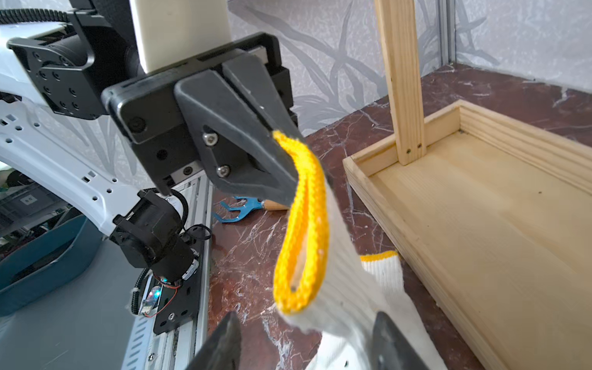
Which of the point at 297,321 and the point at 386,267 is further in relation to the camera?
the point at 386,267

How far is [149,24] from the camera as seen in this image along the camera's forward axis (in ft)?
0.394

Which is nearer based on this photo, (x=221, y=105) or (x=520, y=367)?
(x=221, y=105)

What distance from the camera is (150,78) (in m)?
0.131

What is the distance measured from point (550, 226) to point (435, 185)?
137 millimetres

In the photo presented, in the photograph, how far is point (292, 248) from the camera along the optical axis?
3.46 inches

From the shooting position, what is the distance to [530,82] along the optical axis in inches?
19.33

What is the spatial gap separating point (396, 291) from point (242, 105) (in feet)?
0.810

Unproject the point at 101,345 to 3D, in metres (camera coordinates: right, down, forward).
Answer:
(-0.309, 0.237, 0.436)

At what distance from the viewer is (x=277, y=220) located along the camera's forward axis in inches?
19.31

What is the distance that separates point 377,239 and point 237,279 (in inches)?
8.95

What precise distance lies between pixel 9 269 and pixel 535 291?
3.287 ft

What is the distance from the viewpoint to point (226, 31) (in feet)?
0.483

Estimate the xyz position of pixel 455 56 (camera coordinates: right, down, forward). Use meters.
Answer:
(0.442, -0.331, 0.691)

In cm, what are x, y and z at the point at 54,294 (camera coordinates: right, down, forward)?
(-52.3, 21.9, 59.1)

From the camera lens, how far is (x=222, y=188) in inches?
6.22

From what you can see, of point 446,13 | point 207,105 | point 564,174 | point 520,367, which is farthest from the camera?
point 446,13

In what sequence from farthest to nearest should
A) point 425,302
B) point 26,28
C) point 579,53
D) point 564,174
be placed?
point 579,53
point 564,174
point 425,302
point 26,28

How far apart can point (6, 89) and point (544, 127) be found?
0.672m

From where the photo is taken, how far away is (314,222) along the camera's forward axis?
0.282 ft

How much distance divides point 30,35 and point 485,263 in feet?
1.556

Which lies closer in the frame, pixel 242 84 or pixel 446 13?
pixel 242 84

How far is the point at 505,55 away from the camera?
56.4 centimetres
